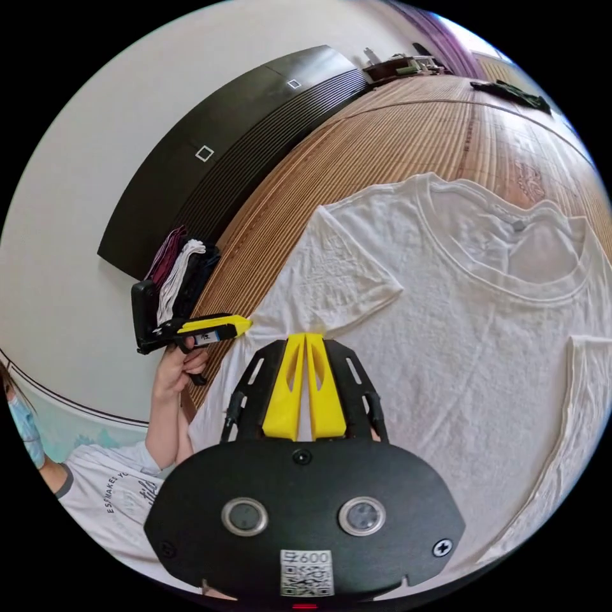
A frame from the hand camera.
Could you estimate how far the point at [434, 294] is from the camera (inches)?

6.9 inches

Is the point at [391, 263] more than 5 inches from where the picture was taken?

yes

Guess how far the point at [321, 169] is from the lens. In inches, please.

17.1 inches

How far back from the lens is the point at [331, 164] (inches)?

16.3 inches

